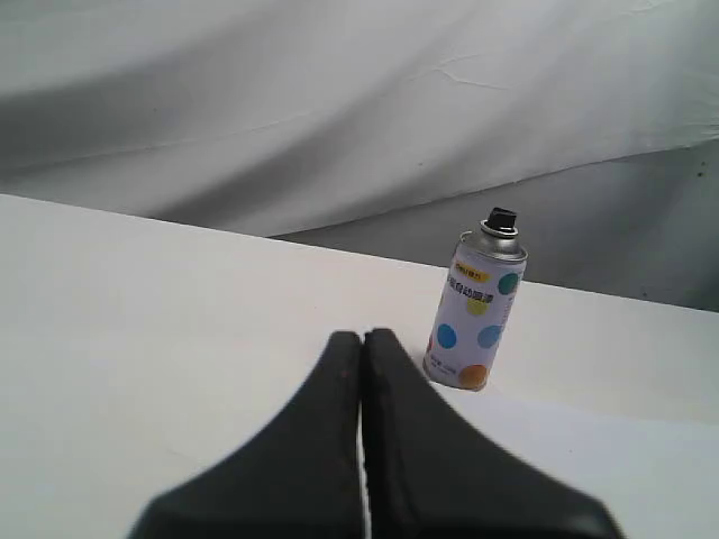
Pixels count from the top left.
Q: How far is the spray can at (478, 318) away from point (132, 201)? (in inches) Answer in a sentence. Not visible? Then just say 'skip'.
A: The Euclidean distance from the spray can at (478, 318) to point (132, 201) measures 27.0 inches.
